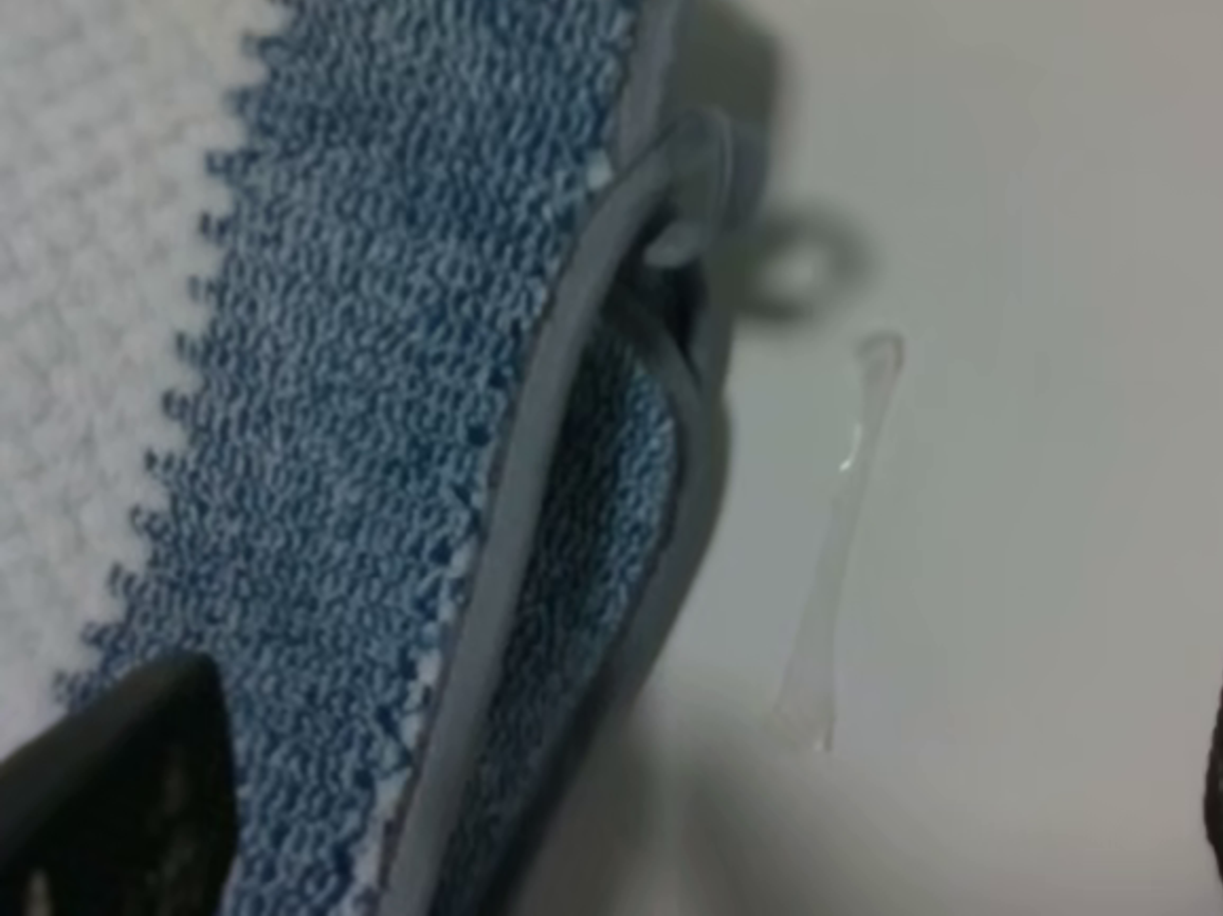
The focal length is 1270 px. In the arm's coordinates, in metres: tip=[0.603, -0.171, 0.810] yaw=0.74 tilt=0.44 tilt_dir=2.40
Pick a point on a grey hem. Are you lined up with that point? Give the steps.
Grey hem: pixel (568, 324)
Where the gripper would land: (719, 638)
Gap right in the picture ≈ -0.020 m
Gap up in the picture ≈ 0.046 m
Picture right, in the arm's axes = (cos(yaw), sin(yaw)) = (cos(0.74), sin(0.74)) = (0.738, 0.674)
Picture up, in the arm's axes = (-sin(yaw), cos(yaw)) = (-0.674, 0.738)
Move = gap right * picture right + gap up * picture up = -0.020 * (0.738, 0.674) + 0.046 * (-0.674, 0.738) = (-0.046, 0.020) m
Goal = tip + move = (0.603, -0.171) + (-0.046, 0.020) = (0.557, -0.151) m
Distance to move = sqrt((-0.046)^2 + 0.020^2) = 0.050 m
Lined up (within 0.02 m)? 0.050 >= 0.02, so no
